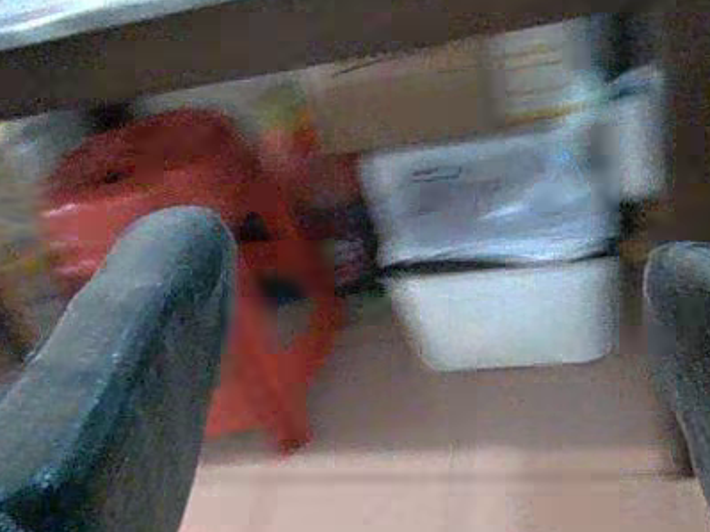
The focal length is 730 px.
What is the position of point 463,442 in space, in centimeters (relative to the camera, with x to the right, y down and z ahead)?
(15.7, 25.1, 105.0)

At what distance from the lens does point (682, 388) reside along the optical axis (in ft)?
0.303

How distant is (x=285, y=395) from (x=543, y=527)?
1.295 ft

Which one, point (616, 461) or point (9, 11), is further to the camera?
point (616, 461)

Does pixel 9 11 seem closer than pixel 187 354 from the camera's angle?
No

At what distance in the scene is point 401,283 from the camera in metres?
1.041

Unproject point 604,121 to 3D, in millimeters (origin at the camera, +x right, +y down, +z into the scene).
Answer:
(359, -207, 1011)

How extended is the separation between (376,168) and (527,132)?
252mm

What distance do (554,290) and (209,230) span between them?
0.939 meters

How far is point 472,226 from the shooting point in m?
1.001

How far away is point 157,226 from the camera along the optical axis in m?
0.094

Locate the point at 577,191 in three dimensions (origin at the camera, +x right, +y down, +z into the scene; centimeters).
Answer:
(31.1, -10.4, 99.0)

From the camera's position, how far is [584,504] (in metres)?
0.928

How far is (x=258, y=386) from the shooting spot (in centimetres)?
104.5

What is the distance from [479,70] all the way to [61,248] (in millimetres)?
651

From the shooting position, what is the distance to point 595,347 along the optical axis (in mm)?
1062

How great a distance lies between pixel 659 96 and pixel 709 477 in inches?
23.27

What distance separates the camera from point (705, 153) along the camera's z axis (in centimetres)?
63.3

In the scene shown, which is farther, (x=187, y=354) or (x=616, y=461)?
(x=616, y=461)

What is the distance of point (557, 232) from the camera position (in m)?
0.945

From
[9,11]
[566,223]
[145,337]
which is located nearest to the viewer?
[145,337]

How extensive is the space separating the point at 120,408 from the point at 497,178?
1040mm

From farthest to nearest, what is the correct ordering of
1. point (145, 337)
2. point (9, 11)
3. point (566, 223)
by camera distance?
point (566, 223) > point (9, 11) > point (145, 337)
